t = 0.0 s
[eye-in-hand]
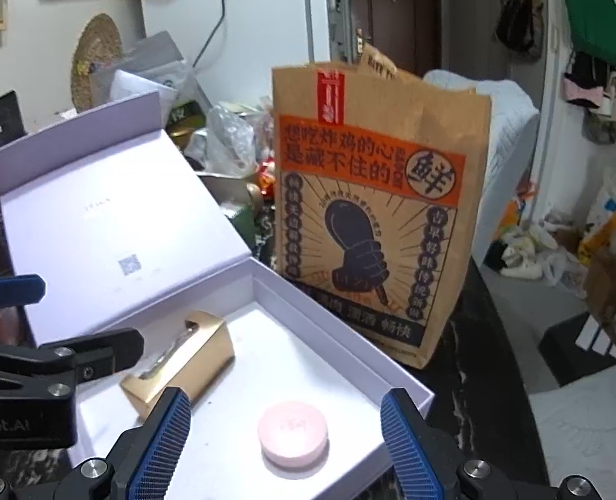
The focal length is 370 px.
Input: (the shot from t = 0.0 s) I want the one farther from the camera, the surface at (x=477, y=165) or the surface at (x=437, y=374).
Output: surface at (x=437, y=374)
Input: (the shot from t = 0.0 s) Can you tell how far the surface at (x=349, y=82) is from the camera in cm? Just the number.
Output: 22.6
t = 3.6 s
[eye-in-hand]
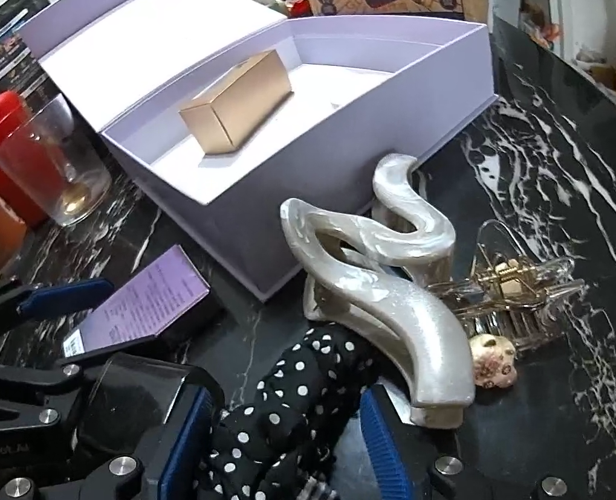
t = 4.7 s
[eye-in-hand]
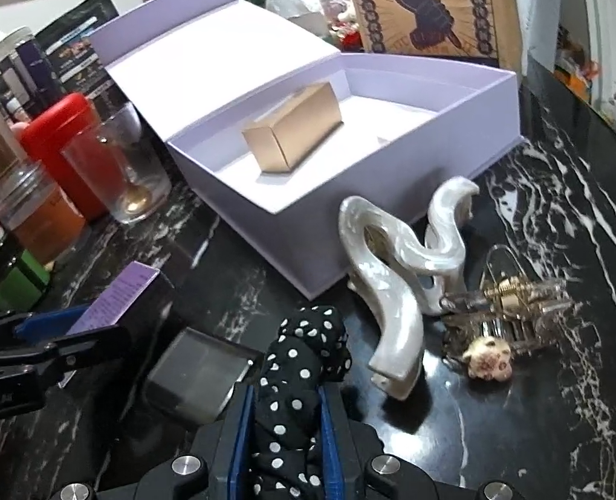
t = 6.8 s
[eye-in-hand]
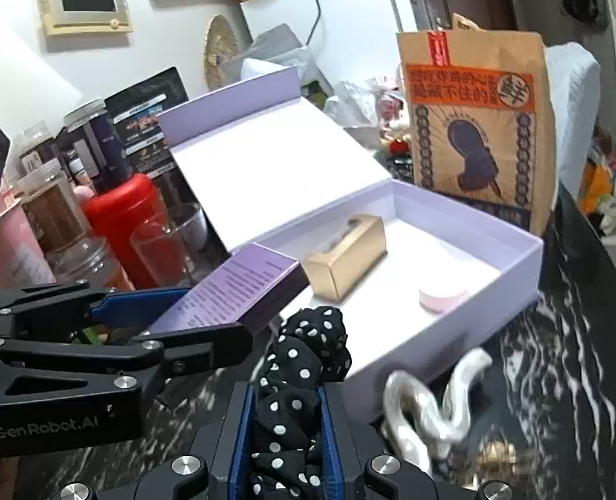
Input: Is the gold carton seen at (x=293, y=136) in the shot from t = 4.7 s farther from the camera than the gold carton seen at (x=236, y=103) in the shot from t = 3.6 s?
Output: Yes
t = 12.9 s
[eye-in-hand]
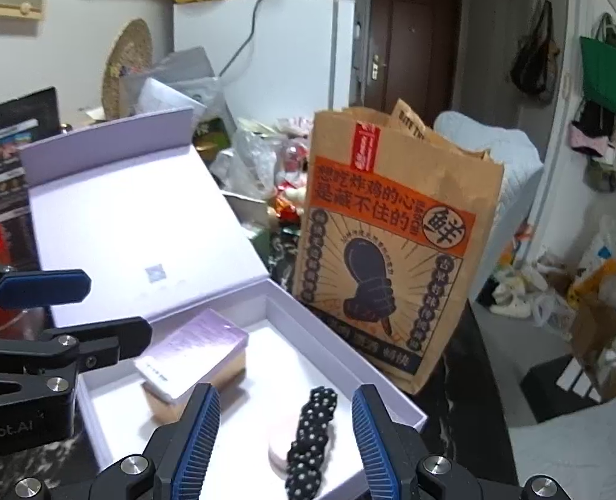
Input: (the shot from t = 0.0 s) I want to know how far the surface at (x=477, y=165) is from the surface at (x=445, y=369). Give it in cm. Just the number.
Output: 18.6
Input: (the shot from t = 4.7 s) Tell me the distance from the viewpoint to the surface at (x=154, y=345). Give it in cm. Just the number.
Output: 21.7
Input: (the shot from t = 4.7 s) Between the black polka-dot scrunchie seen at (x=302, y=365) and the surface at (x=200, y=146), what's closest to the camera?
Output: black polka-dot scrunchie seen at (x=302, y=365)
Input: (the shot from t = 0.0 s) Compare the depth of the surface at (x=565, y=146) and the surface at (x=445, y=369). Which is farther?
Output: surface at (x=565, y=146)
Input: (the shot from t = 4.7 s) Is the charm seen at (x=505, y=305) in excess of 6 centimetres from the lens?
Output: Yes
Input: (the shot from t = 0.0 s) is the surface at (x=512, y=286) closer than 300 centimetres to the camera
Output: Yes
